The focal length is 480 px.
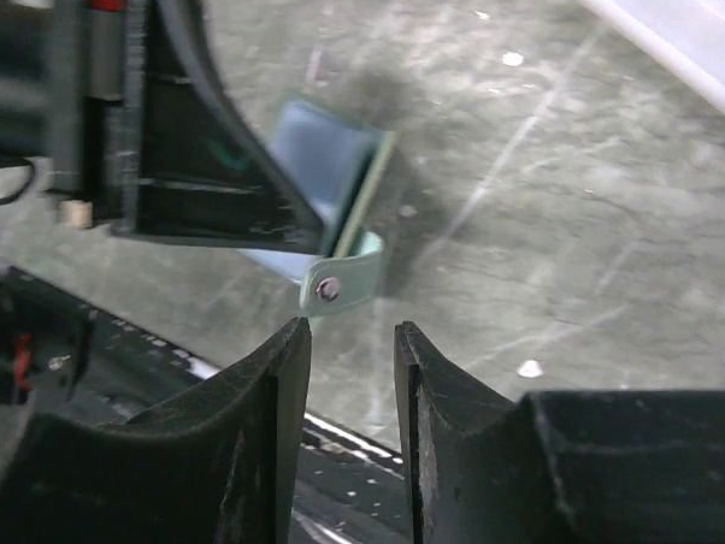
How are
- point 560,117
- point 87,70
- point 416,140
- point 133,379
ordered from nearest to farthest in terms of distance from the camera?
1. point 87,70
2. point 560,117
3. point 416,140
4. point 133,379

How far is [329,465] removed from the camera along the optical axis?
11.32 inches

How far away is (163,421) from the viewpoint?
0.073m

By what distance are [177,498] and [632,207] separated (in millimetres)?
229

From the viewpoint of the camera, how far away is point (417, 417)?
0.100 m

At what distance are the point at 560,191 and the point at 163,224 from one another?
185 millimetres

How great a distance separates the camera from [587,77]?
22.7cm

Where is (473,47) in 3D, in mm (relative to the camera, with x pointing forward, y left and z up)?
(249, -59, 119)

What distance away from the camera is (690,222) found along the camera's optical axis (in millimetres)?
211

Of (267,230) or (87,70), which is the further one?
(267,230)

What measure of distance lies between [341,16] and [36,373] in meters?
0.361

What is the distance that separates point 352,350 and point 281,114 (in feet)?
0.503

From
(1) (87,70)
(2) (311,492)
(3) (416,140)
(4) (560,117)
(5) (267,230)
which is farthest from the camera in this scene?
(2) (311,492)

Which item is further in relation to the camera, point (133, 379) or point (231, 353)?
point (133, 379)

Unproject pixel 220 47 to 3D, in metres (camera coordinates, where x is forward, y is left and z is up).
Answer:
(0.317, 0.095, 0.151)

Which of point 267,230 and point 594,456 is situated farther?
point 267,230

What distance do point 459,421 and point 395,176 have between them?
21.4cm

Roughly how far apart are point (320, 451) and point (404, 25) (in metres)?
0.255

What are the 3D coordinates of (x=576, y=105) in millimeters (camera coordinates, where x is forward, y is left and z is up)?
(229, -105, 82)

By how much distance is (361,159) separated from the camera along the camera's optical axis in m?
0.263

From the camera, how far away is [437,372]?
9.8cm

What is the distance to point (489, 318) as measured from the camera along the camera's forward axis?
248mm

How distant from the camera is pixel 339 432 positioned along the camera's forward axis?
0.937ft
